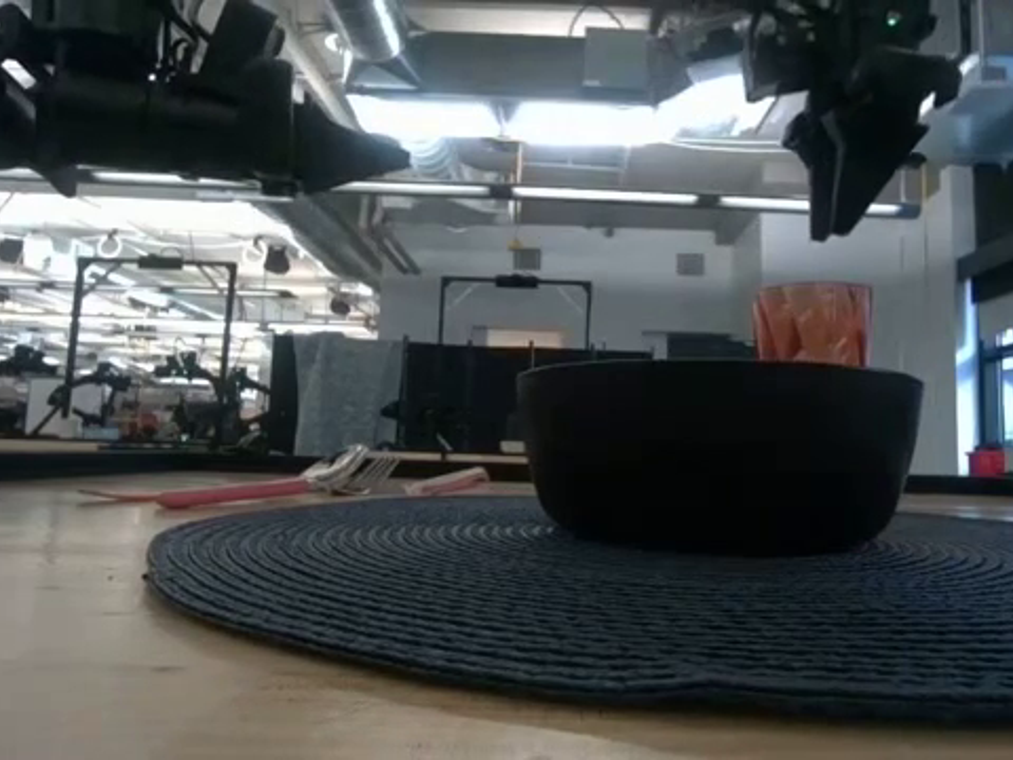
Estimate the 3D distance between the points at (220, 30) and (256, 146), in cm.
10.5
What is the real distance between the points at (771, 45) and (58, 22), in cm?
42.9
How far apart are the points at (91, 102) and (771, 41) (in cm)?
41.0
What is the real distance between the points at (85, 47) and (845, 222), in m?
0.482
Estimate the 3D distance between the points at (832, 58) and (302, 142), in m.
0.343
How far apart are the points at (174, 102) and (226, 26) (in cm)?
5.6
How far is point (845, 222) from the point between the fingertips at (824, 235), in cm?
3.1
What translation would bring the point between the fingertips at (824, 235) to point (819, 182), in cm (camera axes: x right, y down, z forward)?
0.5, -4.4, 2.2
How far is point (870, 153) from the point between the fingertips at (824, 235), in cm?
6.4
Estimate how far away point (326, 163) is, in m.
0.455
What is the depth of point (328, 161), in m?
0.457
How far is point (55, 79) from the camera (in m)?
0.395
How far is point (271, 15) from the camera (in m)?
0.427
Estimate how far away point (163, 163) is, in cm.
42.6
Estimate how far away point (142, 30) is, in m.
0.421
